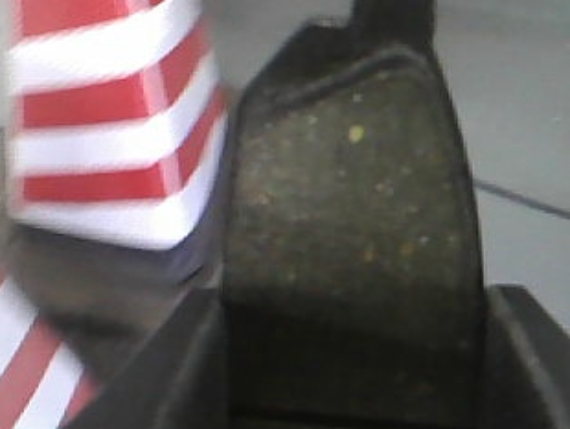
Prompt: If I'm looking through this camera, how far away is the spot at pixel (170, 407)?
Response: 10.1 centimeters

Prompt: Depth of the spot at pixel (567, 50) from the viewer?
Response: 139.1 centimeters

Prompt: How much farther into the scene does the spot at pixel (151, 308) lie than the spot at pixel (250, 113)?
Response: 95.5 centimeters

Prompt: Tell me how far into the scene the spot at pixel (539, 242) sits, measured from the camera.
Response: 121.8 centimeters

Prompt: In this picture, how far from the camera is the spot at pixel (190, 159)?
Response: 99.7 centimeters

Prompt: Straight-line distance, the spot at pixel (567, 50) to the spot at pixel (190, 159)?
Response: 70.3 centimeters

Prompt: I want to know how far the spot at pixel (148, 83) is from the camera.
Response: 85.9 centimeters

